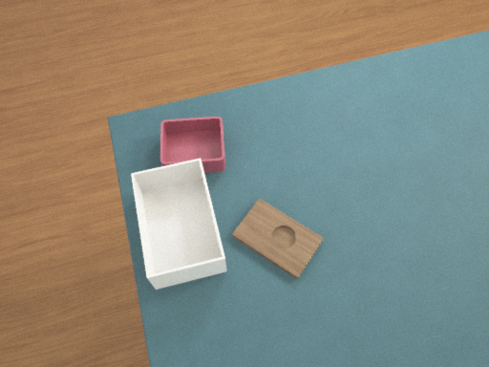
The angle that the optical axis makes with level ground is 62 deg.
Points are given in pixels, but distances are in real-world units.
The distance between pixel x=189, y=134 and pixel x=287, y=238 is 24 centimeters.
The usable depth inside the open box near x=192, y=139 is 3 centimeters.
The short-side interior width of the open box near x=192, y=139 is 8 centimeters.
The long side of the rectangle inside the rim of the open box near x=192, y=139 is 9 centimeters.
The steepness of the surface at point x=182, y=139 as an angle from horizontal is 0 deg.
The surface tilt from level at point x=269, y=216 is 0 deg.
